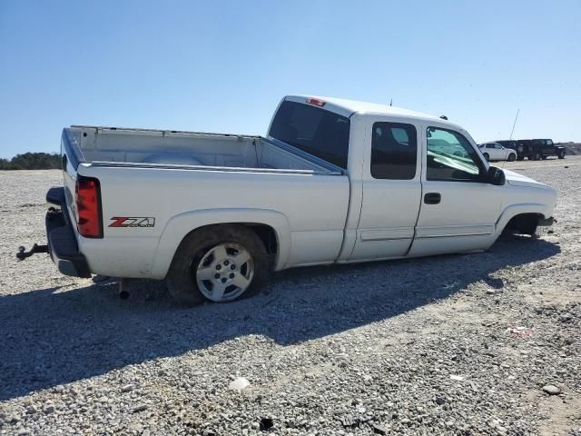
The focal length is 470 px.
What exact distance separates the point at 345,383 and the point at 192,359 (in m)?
1.09

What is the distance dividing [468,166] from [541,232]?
2786mm

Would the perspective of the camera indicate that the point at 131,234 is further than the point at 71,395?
Yes

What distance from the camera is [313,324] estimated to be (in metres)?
3.96

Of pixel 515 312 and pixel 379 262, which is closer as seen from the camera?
pixel 515 312

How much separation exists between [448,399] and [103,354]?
2346 millimetres

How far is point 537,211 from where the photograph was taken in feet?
21.0

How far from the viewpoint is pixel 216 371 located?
315 cm

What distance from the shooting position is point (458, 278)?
5191 mm

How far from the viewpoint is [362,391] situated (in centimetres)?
295

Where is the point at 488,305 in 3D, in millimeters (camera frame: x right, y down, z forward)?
(1889, 834, 4457)

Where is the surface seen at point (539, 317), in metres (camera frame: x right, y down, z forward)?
(2.22, 0.89, 4.17)

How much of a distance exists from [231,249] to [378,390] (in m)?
1.90

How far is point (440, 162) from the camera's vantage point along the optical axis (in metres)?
5.39

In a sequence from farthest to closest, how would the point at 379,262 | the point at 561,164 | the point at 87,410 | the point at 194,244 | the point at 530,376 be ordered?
the point at 561,164
the point at 379,262
the point at 194,244
the point at 530,376
the point at 87,410

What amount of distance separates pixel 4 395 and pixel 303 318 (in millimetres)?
2238

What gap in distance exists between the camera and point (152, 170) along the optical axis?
3723 millimetres

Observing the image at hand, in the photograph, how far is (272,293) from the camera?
461 centimetres

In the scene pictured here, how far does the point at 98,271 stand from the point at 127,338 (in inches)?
23.6

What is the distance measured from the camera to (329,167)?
490cm

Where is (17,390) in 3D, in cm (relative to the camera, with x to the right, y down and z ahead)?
(-166, 104, 284)

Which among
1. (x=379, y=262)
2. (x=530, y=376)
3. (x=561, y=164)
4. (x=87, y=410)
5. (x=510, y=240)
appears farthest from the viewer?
(x=561, y=164)
